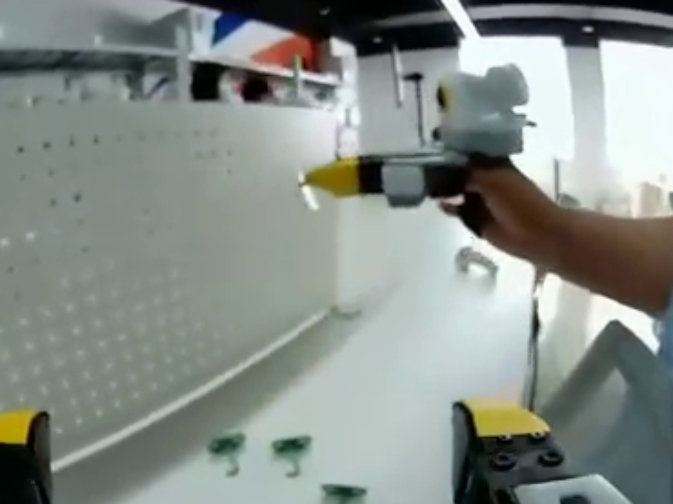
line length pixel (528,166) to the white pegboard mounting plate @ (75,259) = 5.725 m.
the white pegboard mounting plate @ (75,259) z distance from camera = 0.300 m.
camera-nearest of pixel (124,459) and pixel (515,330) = Pixel (124,459).
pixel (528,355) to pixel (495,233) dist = 0.354 m.
